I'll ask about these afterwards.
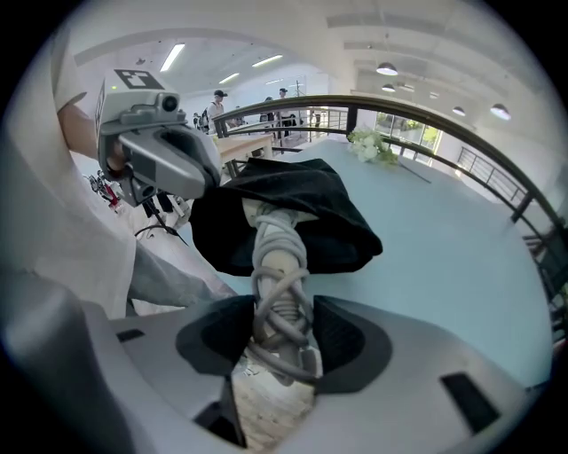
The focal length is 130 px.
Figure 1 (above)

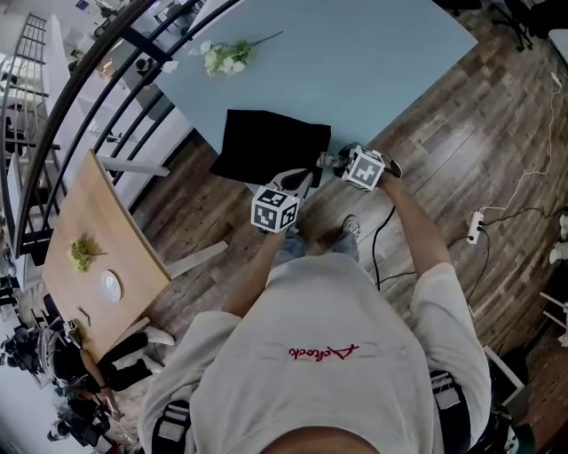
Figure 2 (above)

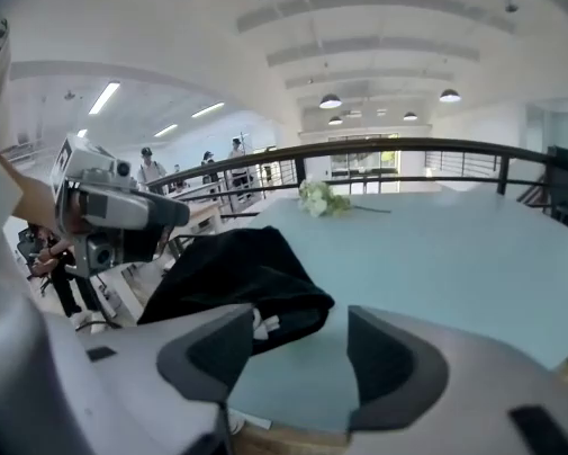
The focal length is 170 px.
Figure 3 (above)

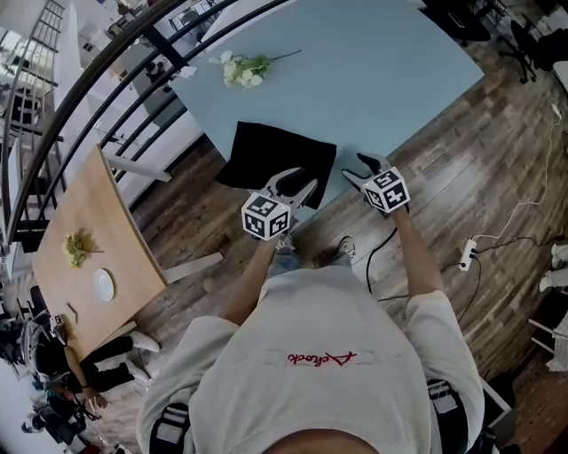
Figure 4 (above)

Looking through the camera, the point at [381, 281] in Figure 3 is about 10 inches away.
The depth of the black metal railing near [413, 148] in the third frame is 29 inches.
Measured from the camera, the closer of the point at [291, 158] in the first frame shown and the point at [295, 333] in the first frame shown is the point at [295, 333] in the first frame shown.
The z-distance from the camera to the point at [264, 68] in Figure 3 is 131 inches.
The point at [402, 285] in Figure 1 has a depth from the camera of 5 inches.
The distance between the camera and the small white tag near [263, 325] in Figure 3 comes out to 8 inches.
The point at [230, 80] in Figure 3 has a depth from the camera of 93 inches.
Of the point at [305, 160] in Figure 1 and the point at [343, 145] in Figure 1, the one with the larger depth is the point at [343, 145] in Figure 1.
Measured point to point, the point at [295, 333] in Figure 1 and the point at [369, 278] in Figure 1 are 5 inches apart.
